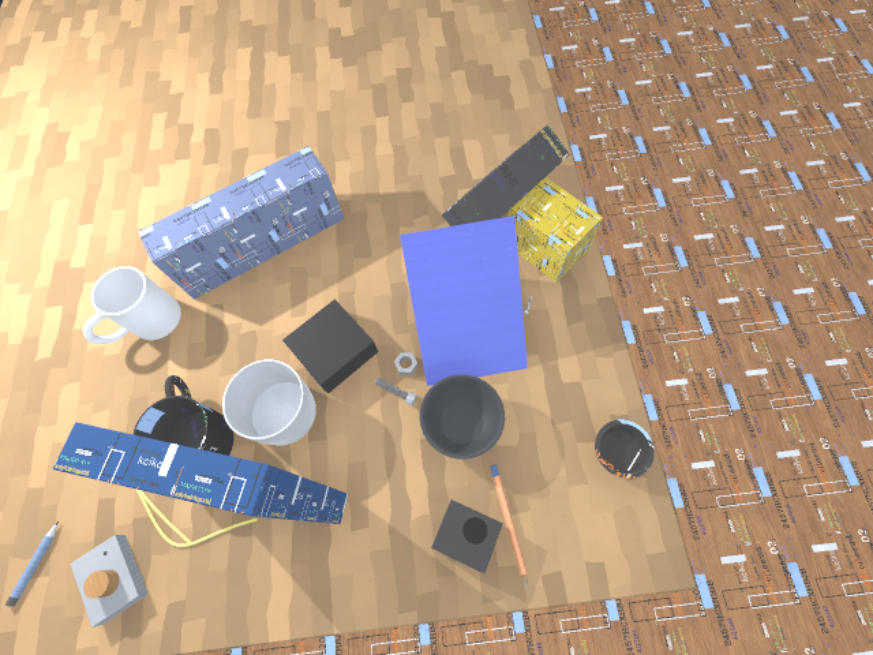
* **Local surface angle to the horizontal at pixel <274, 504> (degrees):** 90
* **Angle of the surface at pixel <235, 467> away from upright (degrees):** 90
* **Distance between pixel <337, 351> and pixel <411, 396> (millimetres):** 106
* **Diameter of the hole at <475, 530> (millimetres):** 27
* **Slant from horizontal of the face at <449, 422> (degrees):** 2
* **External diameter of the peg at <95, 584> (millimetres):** 26
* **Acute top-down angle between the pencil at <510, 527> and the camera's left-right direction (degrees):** 76
